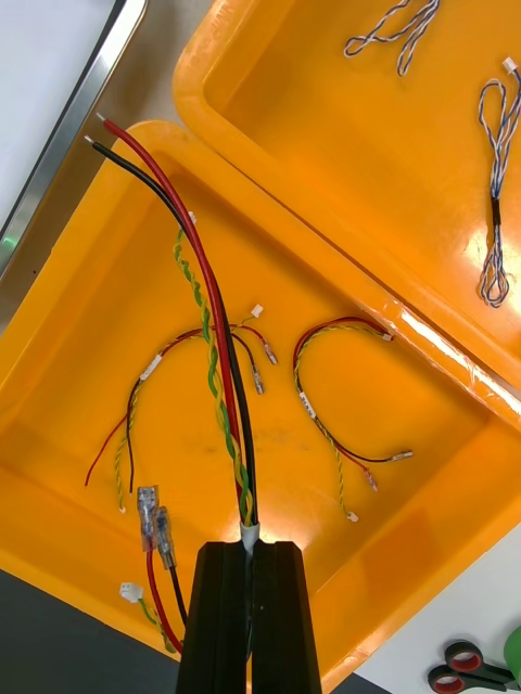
<question>Using depth, how far is point <28, 304> from point <48, 231>? In cm, please.</question>
<answer>7.7 cm</answer>
<question>Could you estimate how far point <48, 231> is from the camera? In cm, please.</question>
<answer>29.0 cm</answer>
<question>How far is it from point <454, 31> over to point <47, 220>? In cm, please.</question>
<answer>28.2 cm</answer>
<question>What's the z-distance of point <454, 31> from the camera? In cm, please.</question>
<answer>25.5 cm</answer>
<question>Assess if point <28, 304> is at a larger distance from the camera than point <329, 176>. Write 1 for yes and 0 for no.</question>
<answer>0</answer>
<question>how far away is point <497, 380> from the camera in this shot
In cm, please.</question>
<answer>25.7 cm</answer>
<question>Is point <460, 135> at less than 20 cm from the camera? Write 1 for yes and 0 for no.</question>
<answer>0</answer>
<question>Find the real distance, not the image one, between point <460, 135> and point <497, 380>. In cm, please.</question>
<answer>15.8 cm</answer>
